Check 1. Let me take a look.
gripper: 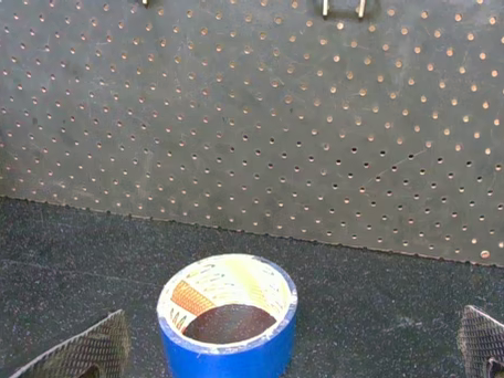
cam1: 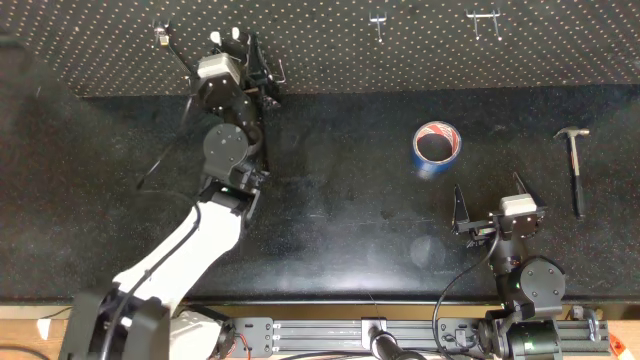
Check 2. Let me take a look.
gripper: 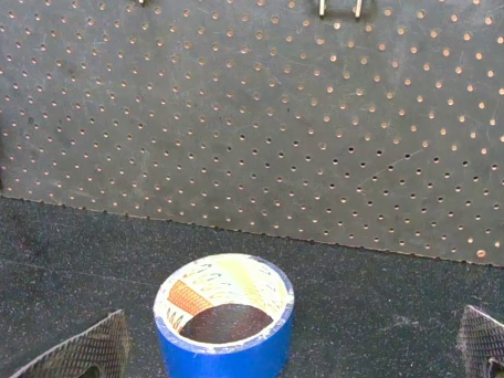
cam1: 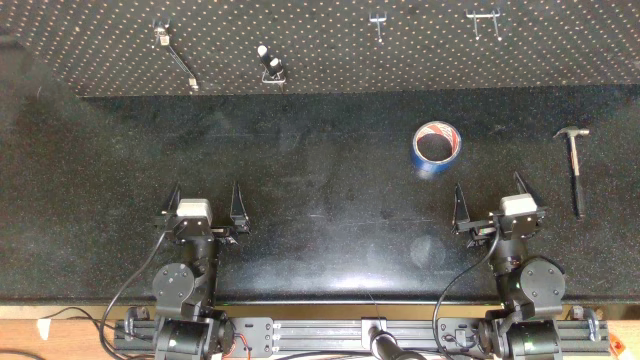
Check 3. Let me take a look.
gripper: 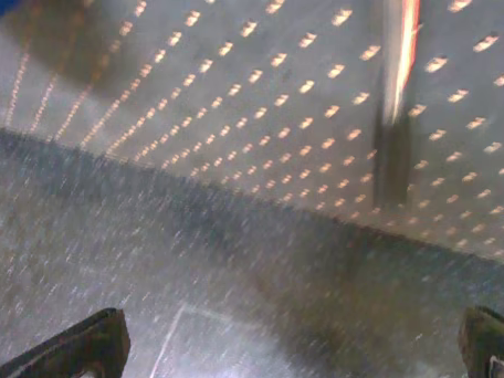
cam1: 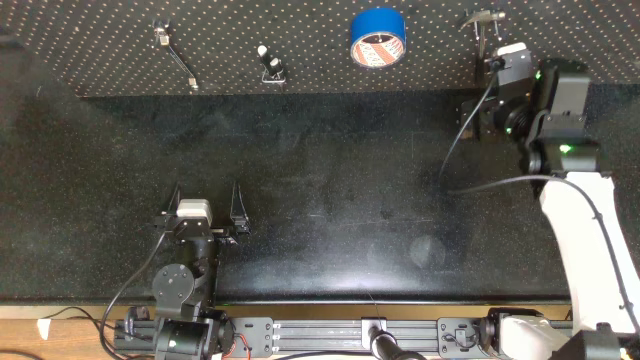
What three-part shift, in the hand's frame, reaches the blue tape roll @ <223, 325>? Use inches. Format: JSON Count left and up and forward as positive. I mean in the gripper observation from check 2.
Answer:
{"left_in": 2.2, "up_in": -5.6, "forward_in": 4.9}
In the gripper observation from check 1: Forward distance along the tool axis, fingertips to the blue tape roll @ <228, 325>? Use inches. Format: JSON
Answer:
{"answer_in": 4.9}
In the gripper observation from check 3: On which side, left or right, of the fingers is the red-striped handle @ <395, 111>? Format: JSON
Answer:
{"answer": "right"}
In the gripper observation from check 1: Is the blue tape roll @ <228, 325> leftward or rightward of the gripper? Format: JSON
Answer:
{"answer": "left"}
